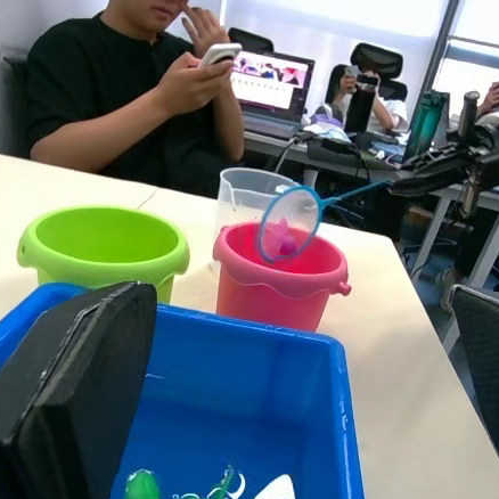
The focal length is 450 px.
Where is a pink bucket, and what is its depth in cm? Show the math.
Pixel: (286, 293)
Edges: (223, 266), (350, 290)
Apparent size = √((350 - 223)² + (290 - 266)²) = 129 px
Physical size ≈ 10.8 cm
Distance = focal length · physical size / apparent size = 450 · 10.8 / 129 = 37.7 cm
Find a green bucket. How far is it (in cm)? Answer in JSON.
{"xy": [93, 247], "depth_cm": 39.5}
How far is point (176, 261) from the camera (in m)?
0.34
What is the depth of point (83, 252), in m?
0.39
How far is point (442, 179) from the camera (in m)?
0.42
